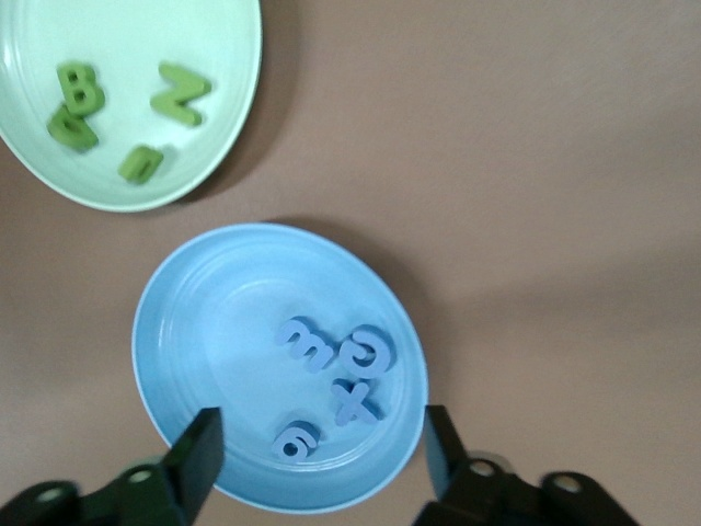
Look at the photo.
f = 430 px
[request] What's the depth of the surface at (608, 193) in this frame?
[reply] Approx. 221 millimetres
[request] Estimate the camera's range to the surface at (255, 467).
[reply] Approx. 288 millimetres
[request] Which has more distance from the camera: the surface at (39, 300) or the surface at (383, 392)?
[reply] The surface at (39, 300)
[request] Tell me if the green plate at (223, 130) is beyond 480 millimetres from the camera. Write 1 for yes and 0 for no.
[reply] 0
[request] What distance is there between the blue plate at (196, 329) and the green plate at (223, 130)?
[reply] Approx. 131 millimetres
